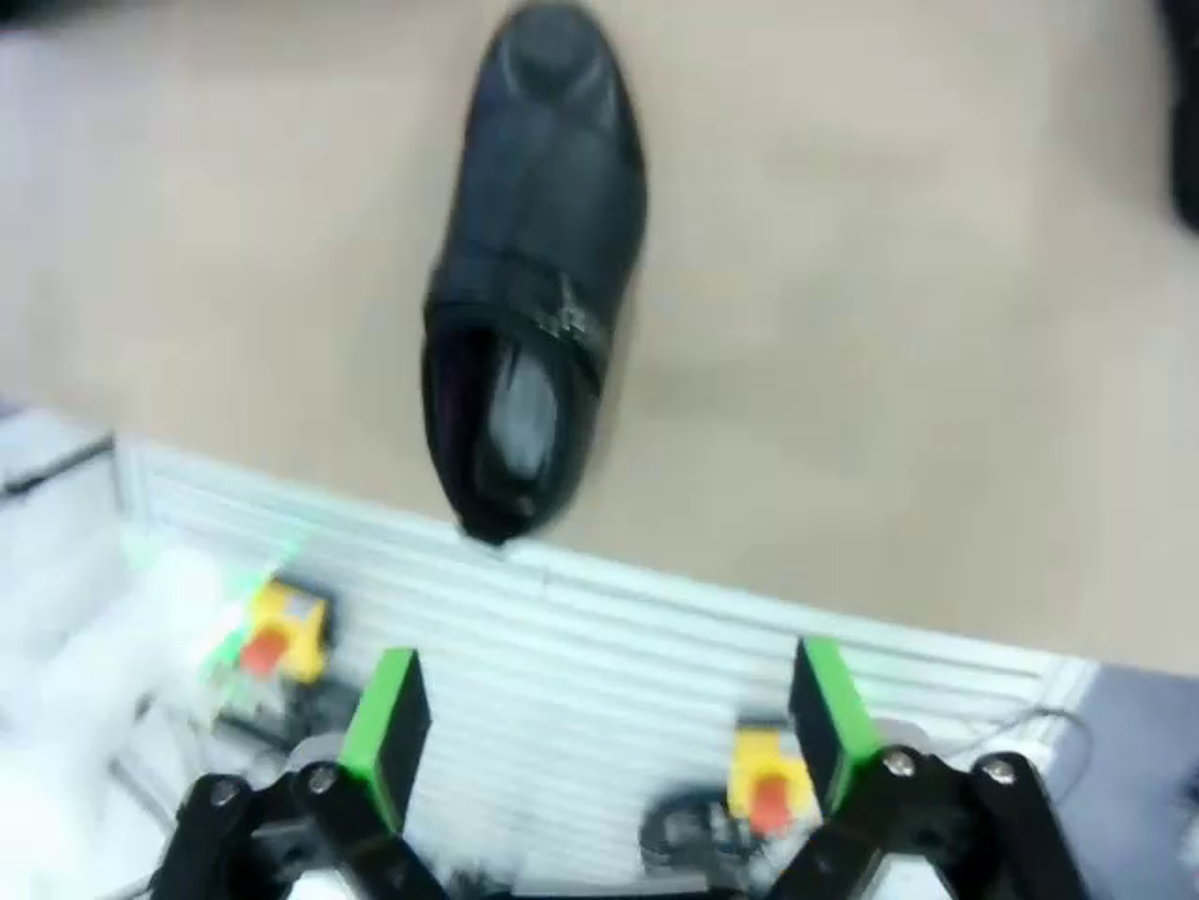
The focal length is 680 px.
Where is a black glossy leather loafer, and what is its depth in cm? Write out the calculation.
Location: (547, 220)
Opposite edges: (443, 253), (622, 294)
Size in pixels = √((622 - 443)² + (294 - 253)²) = 184 px
Actual size ≈ 8.5 cm
Depth = focal length · actual size / size in pixels = 680 · 8.5 / 184 = 31.4 cm
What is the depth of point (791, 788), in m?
0.539
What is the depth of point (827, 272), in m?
0.325
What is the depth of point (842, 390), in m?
0.346
